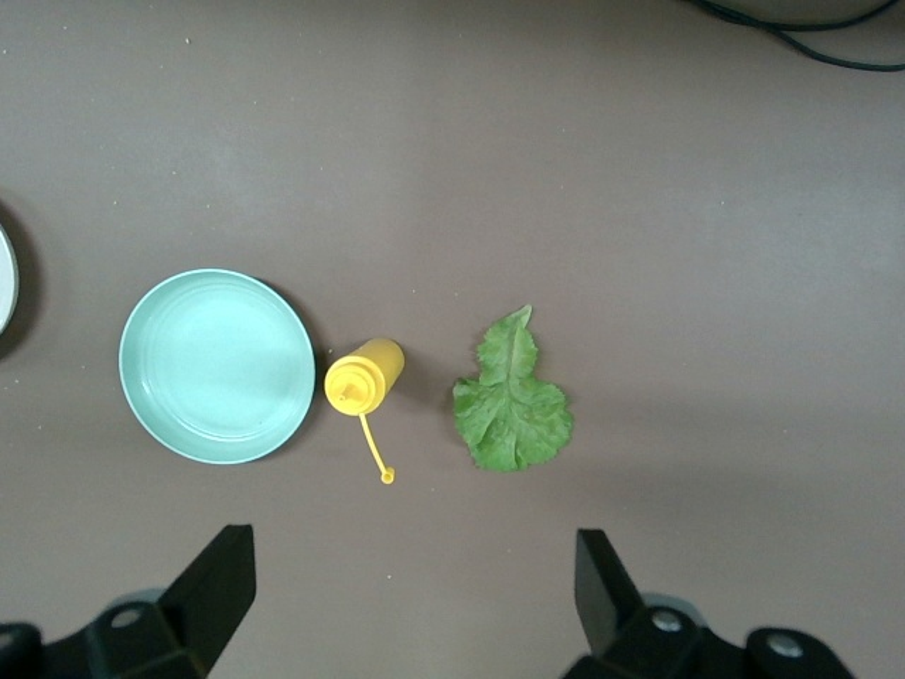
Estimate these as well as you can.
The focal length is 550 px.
Reading this image like a line of Arabic text, which would you reach first, the yellow squeeze bottle at (359, 381) or the leaf? Answer: The leaf.
Tap the leaf on its side farthest from the yellow squeeze bottle at (359, 381). Does it scoot right or left as the camera sees it? Answer: Left.
